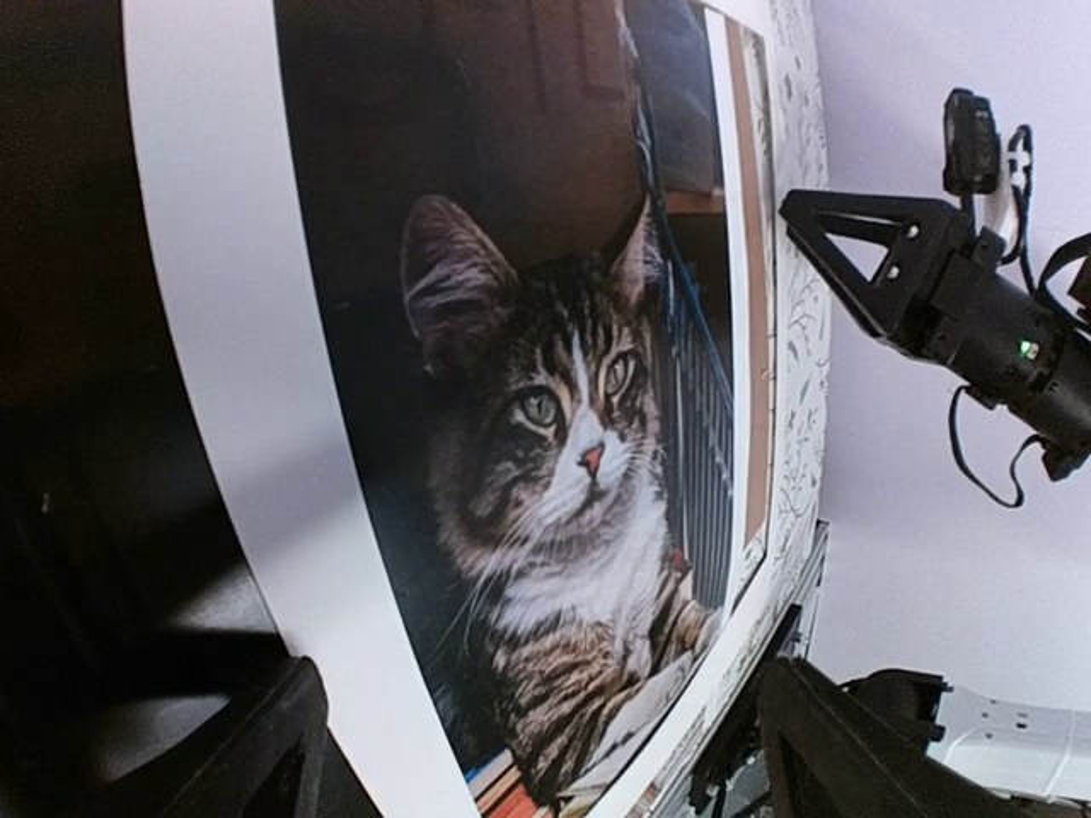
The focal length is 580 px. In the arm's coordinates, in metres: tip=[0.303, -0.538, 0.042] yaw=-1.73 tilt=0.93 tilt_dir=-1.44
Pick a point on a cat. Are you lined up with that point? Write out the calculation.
Cat: pixel (585, 634)
Where the gripper would land if it went straight down: (412, 625)
Gap right in the picture ≈ 0.065 m
Gap up in the picture ≈ -0.037 m
Picture right, in the arm's axes = (cos(yaw), sin(yaw)) = (cos(-1.73), sin(-1.73)) = (-0.159, -0.987)
Picture up, in the arm's axes = (-sin(yaw), cos(yaw)) = (0.987, -0.159)
Move = gap right * picture right + gap up * picture up = 0.065 * (-0.159, -0.987) + (-0.037) * (0.987, -0.159) = (-0.047, -0.058) m
Target = tip + move = (0.303, -0.538) + (-0.047, -0.058) = (0.256, -0.596) m
Length of the move = sqrt((-0.047)^2 + (-0.058)^2) = 0.075 m
Lined up (within 0.02 m)? 0.075 >= 0.02, so no
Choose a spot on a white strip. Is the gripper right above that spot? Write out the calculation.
White strip: pixel (210, 126)
Where the gripper would land if it went straight down: (412, 625)
Gap right in the picture ≈ -0.034 m
Gap up in the picture ≈ 0.096 m
Picture right, in the arm's axes = (cos(yaw), sin(yaw)) = (cos(-1.73), sin(-1.73)) = (-0.159, -0.987)
Picture up, in the arm's axes = (-sin(yaw), cos(yaw)) = (0.987, -0.159)
Move = gap right * picture right + gap up * picture up = -0.034 * (-0.159, -0.987) + 0.096 * (0.987, -0.159) = (0.100, 0.018) m
Target = tip + move = (0.303, -0.538) + (0.100, 0.018) = (0.403, -0.520) m
Length of the move = sqrt(0.100^2 + 0.018^2) = 0.102 m
Lined up (within 0.02 m)? 0.102 >= 0.02, so no
